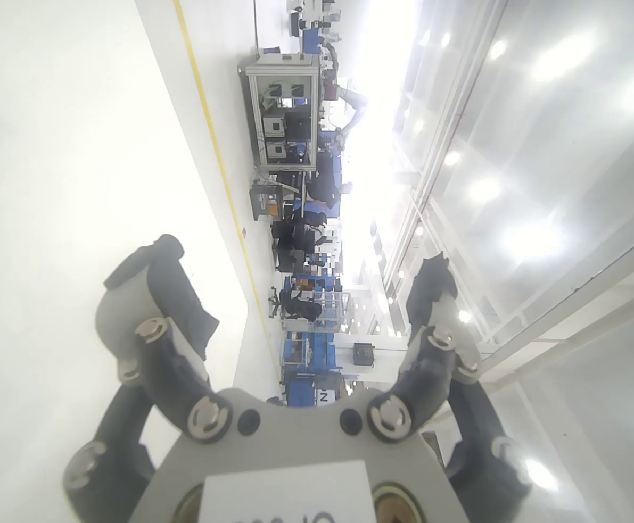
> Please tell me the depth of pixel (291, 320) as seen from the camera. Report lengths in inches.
245.7
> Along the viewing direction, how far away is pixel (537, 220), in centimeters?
366.8
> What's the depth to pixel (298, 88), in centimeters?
236.2
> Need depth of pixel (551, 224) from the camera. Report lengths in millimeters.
3514
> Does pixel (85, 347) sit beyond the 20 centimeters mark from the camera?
yes
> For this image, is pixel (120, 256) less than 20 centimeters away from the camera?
no
